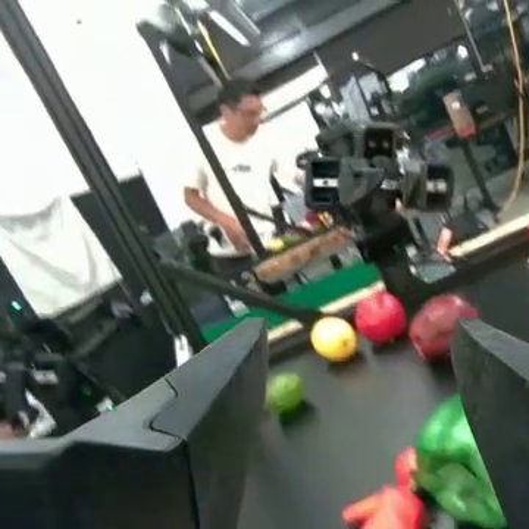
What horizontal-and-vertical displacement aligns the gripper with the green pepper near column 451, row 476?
Right: 6.8 centimeters / down: 17.8 centimeters

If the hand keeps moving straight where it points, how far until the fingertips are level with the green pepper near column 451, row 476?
13.9 centimeters

